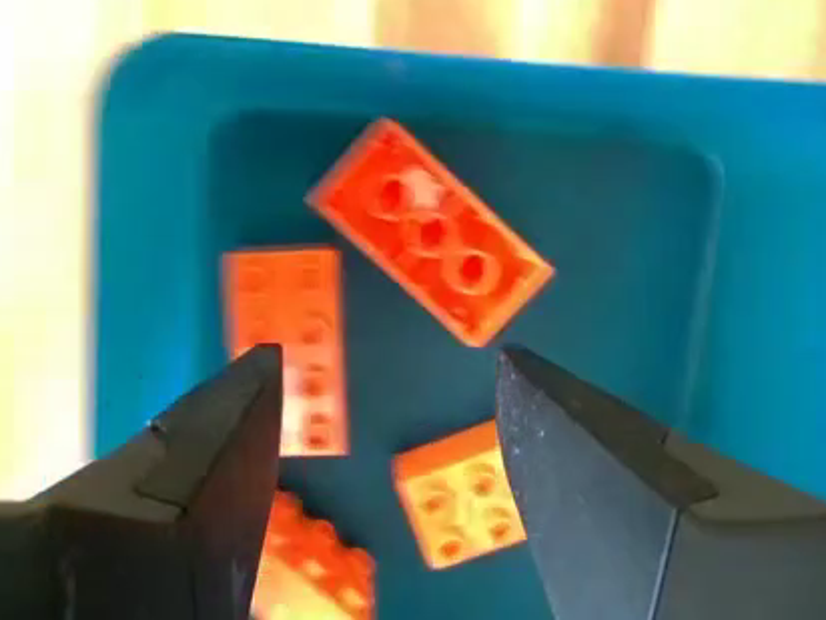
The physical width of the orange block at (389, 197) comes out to 32 millimetres.
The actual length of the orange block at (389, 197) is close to 66 millimetres.
